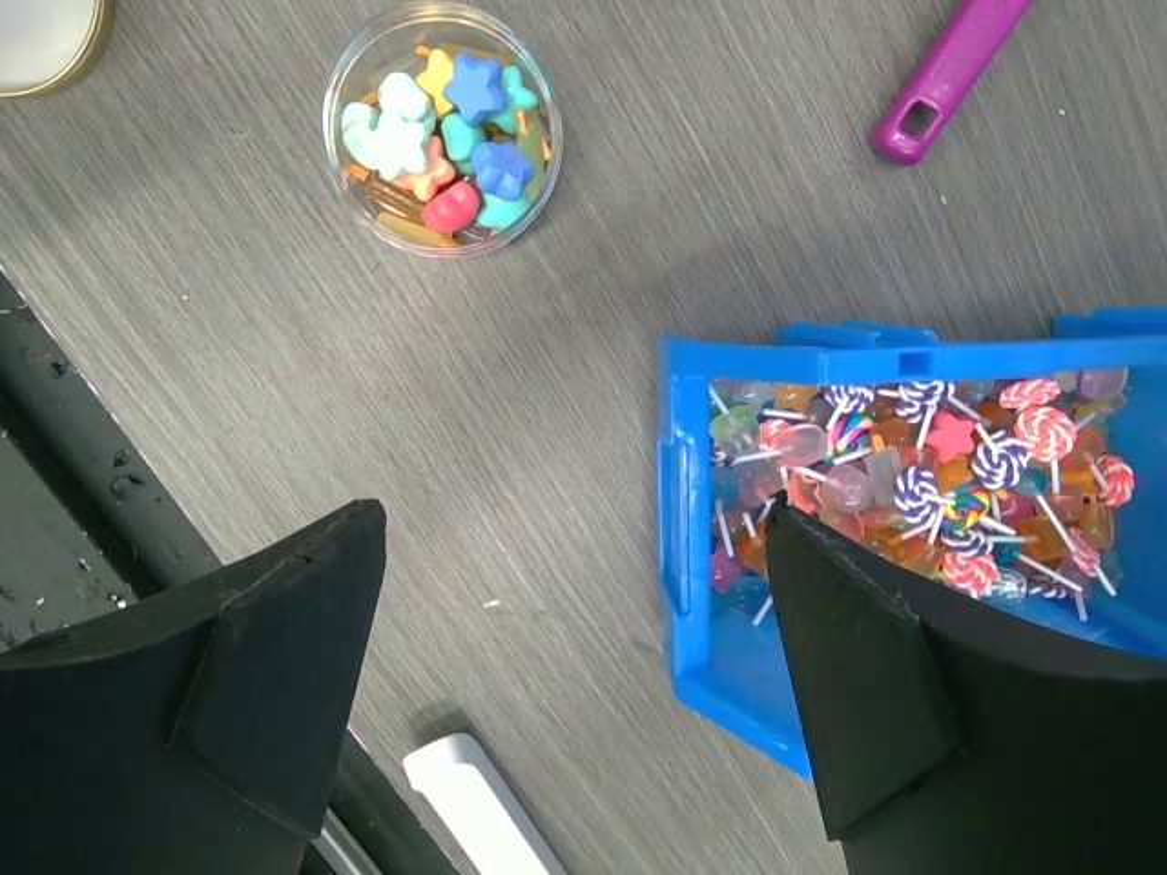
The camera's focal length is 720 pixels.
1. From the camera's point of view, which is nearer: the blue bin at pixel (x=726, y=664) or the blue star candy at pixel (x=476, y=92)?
the blue star candy
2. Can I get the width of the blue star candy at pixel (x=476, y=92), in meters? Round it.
0.02 meters
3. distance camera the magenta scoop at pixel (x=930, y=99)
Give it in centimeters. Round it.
29 centimeters
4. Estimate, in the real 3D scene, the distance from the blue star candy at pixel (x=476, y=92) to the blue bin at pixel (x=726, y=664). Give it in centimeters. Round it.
25 centimeters
